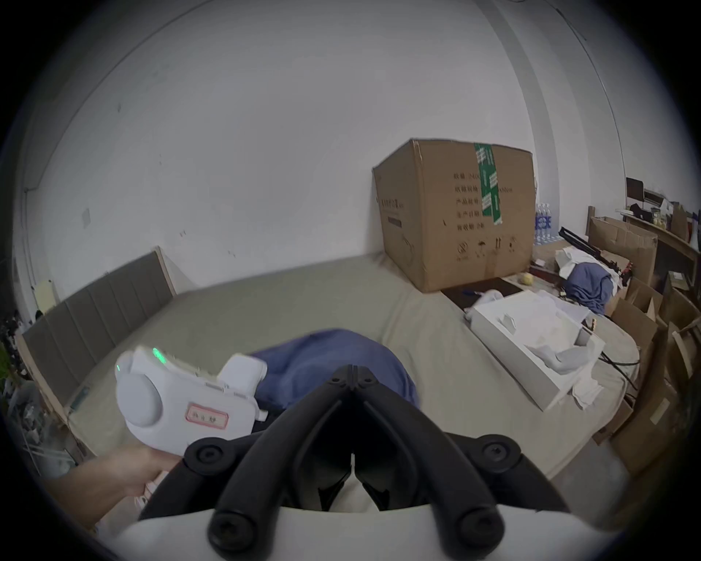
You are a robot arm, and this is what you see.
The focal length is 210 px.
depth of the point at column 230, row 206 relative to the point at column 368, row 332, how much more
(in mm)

Around 536 millimetres deeper.

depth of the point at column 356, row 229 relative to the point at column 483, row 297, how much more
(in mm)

Around 699 millimetres deeper.

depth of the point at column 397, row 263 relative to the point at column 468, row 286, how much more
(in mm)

Around 316 millimetres deeper.

